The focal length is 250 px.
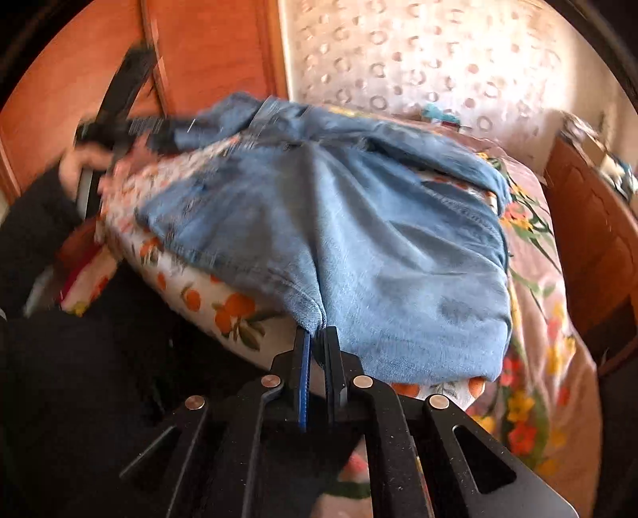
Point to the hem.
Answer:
[311,322]

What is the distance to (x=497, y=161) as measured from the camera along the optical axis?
1.056 meters

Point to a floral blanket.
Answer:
(534, 359)

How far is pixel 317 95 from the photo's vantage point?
2092 mm

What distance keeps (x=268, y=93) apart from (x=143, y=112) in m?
0.882

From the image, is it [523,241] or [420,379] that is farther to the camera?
[523,241]

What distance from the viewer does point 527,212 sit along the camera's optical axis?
2.383ft

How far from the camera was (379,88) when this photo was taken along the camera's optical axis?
178.7cm

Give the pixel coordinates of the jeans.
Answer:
(379, 247)

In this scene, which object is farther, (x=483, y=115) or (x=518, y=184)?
(x=483, y=115)

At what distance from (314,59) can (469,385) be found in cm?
271.4

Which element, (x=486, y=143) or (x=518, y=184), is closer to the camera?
(x=518, y=184)

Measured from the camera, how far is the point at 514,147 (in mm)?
1441

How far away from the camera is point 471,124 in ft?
5.202

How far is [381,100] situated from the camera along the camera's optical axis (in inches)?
73.40

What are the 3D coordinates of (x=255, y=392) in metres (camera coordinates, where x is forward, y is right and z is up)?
(0.070, -0.019, -0.035)

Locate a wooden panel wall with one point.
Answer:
(207,60)

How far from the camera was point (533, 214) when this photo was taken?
715 millimetres

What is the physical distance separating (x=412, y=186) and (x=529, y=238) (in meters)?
0.727

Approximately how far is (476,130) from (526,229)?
60.68 inches

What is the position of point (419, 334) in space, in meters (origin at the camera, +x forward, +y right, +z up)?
(0.127, 0.054, -0.031)
